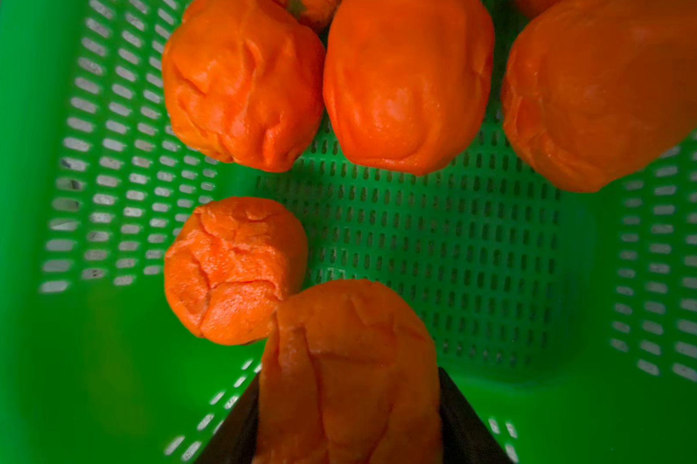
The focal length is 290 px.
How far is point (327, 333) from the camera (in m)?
0.074
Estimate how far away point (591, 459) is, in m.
0.103
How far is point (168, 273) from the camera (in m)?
0.128
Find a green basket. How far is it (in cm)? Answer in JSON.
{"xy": [583, 303], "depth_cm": 14.1}
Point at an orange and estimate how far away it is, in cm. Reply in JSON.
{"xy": [412, 33], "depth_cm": 10.0}
